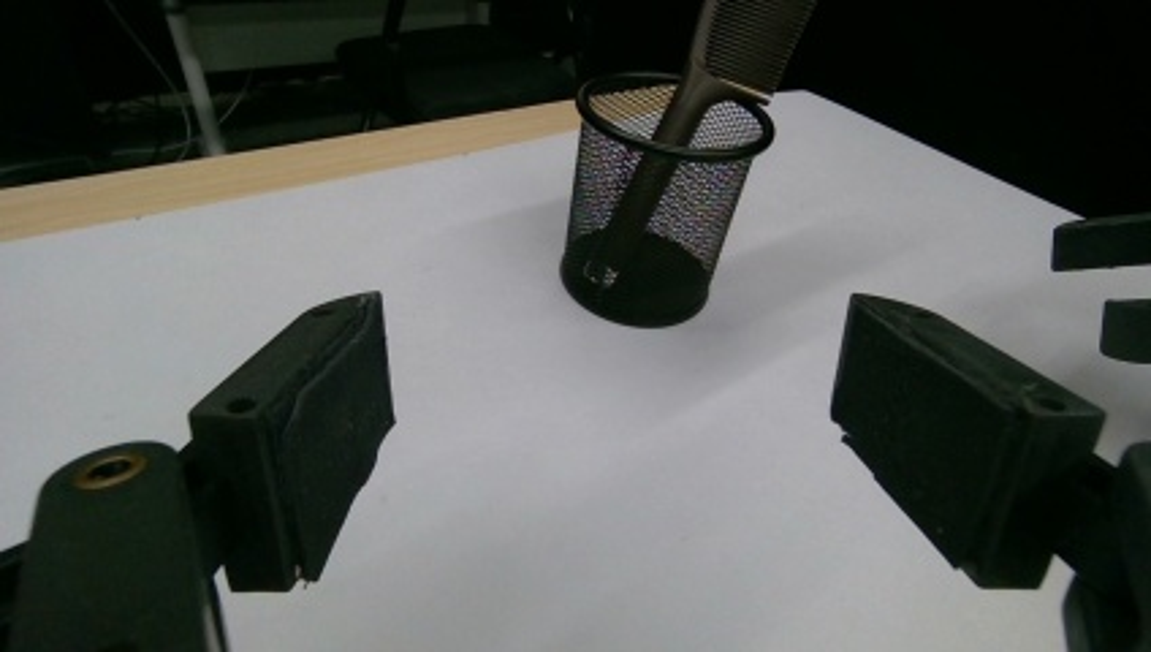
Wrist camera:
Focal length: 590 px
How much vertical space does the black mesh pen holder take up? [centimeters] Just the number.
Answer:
9.8
